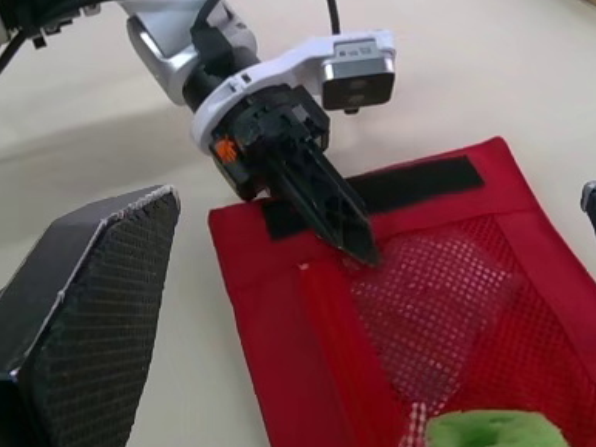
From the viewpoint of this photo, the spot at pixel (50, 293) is 66 mm away.
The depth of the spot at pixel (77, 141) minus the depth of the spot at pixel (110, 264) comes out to 316 mm.
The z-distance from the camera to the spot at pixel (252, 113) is 315 mm.
